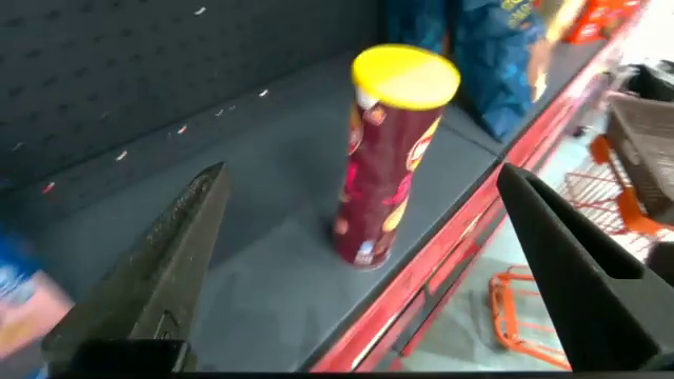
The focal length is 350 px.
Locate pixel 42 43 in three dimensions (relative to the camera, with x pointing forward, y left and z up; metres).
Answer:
(0.317, 0.267, 0.139)

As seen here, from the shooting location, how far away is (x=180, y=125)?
0.436 m

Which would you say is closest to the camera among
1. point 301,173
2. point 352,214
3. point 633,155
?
point 352,214

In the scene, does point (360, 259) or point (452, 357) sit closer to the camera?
point (360, 259)

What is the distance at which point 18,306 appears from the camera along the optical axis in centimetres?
25.5

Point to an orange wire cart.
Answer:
(610, 180)

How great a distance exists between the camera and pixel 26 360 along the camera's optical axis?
25.9 centimetres

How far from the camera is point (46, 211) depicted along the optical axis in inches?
13.15

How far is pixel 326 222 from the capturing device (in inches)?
14.77

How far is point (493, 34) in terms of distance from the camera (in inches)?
19.92

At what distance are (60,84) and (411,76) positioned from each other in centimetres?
33.9

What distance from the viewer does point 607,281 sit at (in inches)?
3.09

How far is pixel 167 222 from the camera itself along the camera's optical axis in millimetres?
91

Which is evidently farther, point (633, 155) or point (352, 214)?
point (633, 155)

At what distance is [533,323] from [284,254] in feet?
4.076

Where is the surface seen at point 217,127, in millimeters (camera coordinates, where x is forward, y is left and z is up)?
(440, 149, 85)

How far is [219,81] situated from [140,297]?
44.8 centimetres

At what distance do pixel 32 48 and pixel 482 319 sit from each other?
136.7 centimetres
